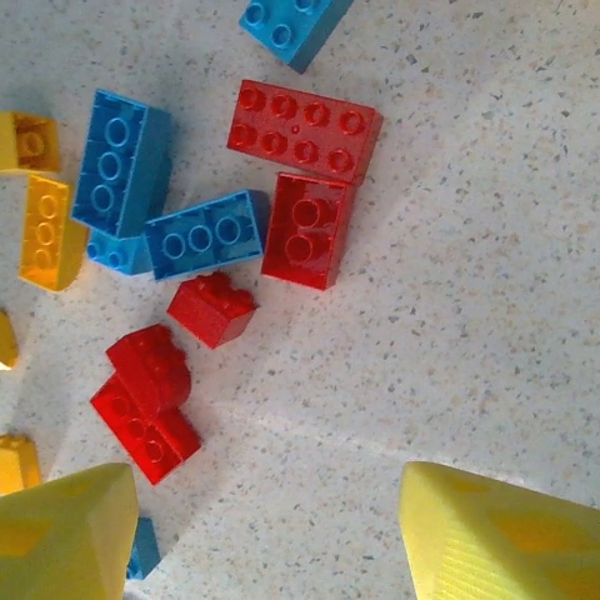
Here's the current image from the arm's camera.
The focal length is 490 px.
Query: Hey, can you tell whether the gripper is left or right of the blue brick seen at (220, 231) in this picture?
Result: right
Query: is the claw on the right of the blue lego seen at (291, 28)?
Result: no
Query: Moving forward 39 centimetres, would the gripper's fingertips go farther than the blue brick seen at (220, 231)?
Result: yes
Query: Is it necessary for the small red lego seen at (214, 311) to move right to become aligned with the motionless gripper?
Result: yes
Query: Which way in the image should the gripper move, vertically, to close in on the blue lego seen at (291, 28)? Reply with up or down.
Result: up
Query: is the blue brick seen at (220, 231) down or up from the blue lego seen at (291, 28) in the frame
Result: down
